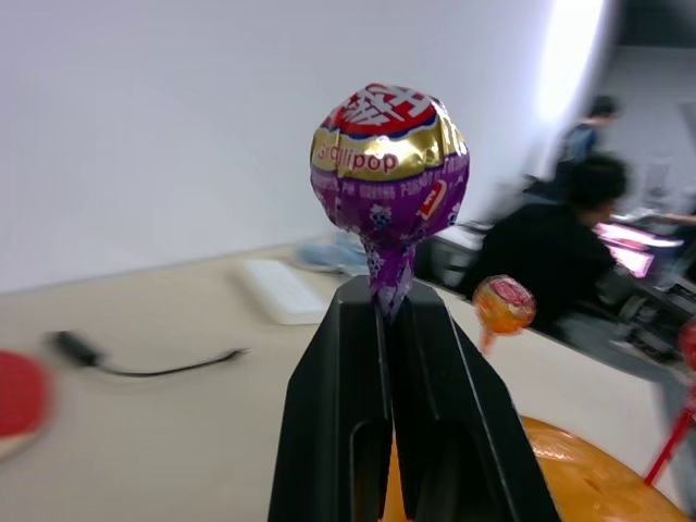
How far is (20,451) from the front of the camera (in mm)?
330

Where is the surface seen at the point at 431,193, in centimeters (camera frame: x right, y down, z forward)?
(1.5, -1.2, 7.5)

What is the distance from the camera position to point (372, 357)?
0.221ft

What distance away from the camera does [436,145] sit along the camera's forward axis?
7.6cm

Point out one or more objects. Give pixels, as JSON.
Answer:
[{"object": "seated person", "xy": [555, 255]}]

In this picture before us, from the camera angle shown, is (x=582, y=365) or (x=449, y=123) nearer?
(x=449, y=123)

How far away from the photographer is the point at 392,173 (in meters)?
0.073

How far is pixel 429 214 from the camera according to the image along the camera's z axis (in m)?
0.076

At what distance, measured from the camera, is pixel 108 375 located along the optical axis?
1.400 ft

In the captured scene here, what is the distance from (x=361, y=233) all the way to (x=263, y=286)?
24.37 inches

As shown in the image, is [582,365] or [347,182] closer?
[347,182]

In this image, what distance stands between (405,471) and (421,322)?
0.025 metres

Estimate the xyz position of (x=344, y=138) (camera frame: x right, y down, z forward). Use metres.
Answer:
(-0.001, -0.023, 0.078)

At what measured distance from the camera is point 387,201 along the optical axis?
7.4 centimetres

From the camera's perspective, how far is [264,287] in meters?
0.681
